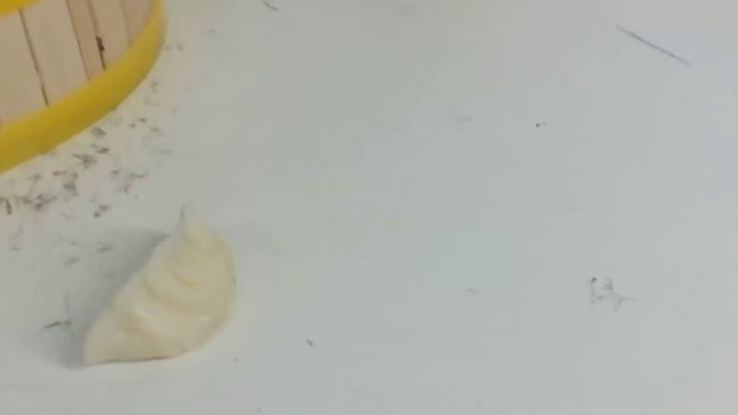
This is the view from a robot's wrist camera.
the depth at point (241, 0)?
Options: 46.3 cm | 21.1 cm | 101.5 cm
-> 46.3 cm
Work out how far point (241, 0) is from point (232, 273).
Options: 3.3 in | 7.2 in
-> 7.2 in
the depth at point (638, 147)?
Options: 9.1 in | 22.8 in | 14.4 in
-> 14.4 in
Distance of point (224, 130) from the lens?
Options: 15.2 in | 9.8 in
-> 15.2 in
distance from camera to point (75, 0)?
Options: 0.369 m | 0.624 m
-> 0.369 m
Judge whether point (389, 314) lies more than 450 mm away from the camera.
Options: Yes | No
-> No
